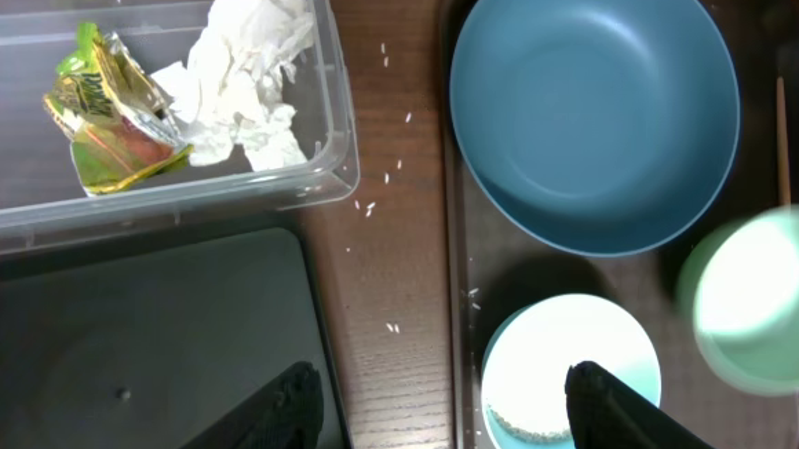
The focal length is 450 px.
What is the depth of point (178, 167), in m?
0.23
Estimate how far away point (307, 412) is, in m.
0.09
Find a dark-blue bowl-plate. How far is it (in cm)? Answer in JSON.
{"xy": [595, 105], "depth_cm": 33.3}
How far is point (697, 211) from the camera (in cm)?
29.2
